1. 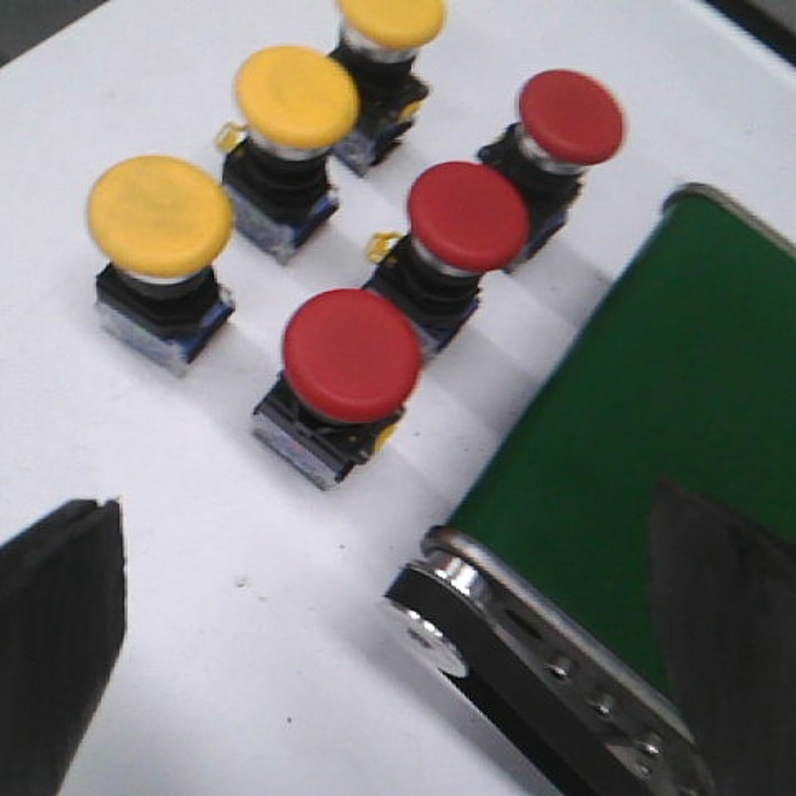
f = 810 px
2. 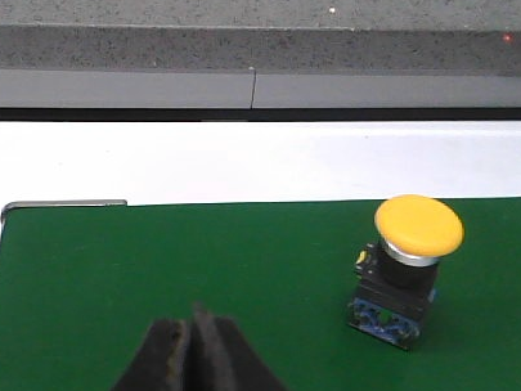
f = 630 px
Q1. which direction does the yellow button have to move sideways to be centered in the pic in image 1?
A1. right

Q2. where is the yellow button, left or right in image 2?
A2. right

